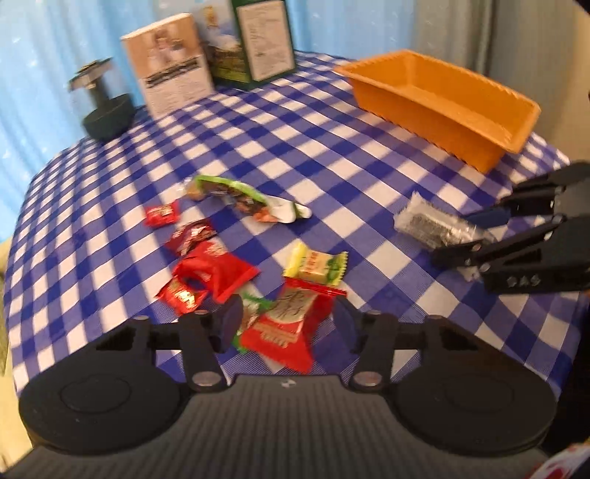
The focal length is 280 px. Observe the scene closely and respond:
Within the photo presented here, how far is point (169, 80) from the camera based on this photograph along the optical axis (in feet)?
1.41

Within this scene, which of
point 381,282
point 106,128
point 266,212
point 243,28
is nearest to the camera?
point 381,282

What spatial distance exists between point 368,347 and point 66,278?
325mm

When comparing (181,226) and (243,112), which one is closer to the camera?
(181,226)

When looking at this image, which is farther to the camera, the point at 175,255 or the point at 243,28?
the point at 243,28

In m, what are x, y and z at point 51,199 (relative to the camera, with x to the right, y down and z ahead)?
(-0.426, -0.062, 0.357)

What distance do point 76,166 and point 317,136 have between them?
0.46 m

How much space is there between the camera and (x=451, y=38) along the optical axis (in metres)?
0.81

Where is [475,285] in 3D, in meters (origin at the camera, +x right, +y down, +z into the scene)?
(0.154, 0.043, 0.186)

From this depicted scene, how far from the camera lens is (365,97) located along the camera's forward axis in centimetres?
34.6

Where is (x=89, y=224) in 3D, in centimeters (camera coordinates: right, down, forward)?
(-25.6, -1.1, 28.9)

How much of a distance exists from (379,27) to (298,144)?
79.0cm

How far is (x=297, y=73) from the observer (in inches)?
19.67

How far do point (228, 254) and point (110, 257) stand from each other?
14.8cm

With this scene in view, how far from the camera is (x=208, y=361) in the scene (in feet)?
0.22

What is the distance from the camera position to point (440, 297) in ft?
0.61

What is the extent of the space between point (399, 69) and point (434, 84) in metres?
0.07

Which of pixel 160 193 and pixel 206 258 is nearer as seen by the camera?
pixel 206 258

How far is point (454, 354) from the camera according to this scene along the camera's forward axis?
2.46 inches

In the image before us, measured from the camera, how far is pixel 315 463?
36 mm

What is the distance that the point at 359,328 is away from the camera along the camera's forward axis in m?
0.10

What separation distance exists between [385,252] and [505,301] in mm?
117

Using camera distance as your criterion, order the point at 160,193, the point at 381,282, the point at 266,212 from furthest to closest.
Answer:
the point at 160,193 > the point at 266,212 > the point at 381,282
